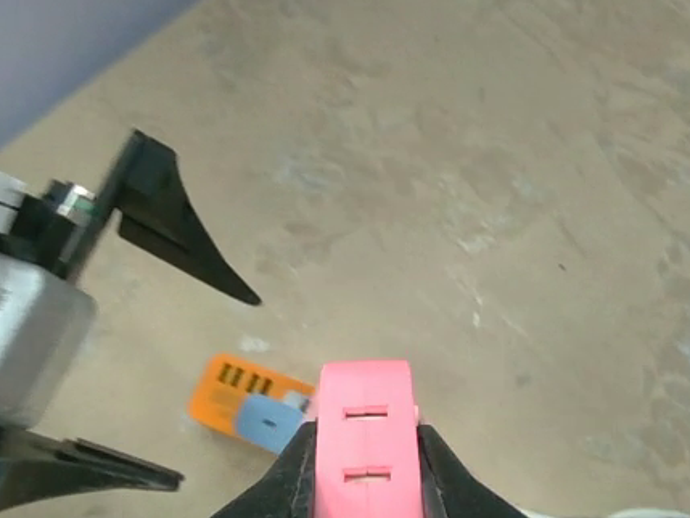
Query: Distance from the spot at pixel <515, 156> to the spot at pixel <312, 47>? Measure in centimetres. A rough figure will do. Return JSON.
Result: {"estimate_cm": 21}
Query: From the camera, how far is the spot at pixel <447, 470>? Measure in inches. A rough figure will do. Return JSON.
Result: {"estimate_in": 4}
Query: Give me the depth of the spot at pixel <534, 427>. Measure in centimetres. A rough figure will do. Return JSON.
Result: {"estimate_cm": 44}
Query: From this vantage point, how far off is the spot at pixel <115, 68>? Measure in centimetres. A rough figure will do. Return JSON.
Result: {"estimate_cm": 67}
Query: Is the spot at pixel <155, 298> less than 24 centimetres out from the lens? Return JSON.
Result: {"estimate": false}
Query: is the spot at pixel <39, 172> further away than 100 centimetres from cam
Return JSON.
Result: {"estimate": false}
